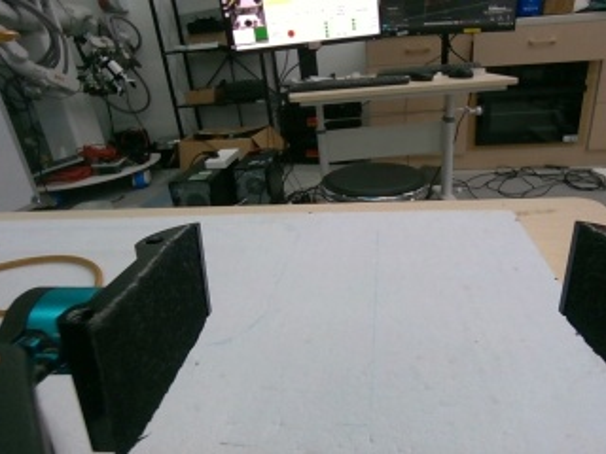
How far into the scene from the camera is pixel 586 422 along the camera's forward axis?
0.547ft

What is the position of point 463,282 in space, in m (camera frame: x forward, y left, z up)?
(0.275, -0.111, -0.039)

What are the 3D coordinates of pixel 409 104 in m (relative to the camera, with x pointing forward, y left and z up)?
(2.375, -0.632, 0.721)

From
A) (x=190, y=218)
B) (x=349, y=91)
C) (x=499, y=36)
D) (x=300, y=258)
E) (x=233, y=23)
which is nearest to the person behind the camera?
(x=300, y=258)

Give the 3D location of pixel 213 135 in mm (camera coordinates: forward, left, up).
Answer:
(2880, 607, 629)

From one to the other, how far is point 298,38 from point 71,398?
166.4 cm

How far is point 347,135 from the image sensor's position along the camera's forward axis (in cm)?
186.9

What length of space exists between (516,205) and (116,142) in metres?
3.19

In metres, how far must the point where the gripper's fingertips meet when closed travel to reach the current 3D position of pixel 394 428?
0.11

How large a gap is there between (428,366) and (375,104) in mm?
2391

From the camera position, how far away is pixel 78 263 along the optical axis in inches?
14.64

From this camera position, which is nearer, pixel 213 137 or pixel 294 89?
pixel 294 89

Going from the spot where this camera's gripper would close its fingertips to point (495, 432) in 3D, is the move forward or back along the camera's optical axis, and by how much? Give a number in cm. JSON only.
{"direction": "forward", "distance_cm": 5.8}

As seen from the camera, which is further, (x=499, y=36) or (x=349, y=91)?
(x=499, y=36)

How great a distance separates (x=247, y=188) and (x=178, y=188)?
29.8 centimetres

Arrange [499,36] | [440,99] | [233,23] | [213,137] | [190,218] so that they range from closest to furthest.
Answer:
[190,218], [233,23], [499,36], [440,99], [213,137]

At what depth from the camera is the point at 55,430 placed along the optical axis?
0.20m

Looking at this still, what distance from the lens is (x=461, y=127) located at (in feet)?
7.93

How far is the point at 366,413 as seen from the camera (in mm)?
189

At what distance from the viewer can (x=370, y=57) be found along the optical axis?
2.36 metres

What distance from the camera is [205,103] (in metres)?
3.05

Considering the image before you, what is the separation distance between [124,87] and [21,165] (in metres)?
0.98

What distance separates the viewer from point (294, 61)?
9.979ft

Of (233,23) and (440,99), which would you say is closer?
(233,23)

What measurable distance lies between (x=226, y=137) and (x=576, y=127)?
2.19 meters

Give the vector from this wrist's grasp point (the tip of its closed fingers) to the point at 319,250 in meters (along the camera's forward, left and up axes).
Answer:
(0.232, 0.005, -0.013)

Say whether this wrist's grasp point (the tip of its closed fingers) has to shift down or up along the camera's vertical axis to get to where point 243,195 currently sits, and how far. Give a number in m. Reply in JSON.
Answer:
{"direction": "up", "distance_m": 0.142}
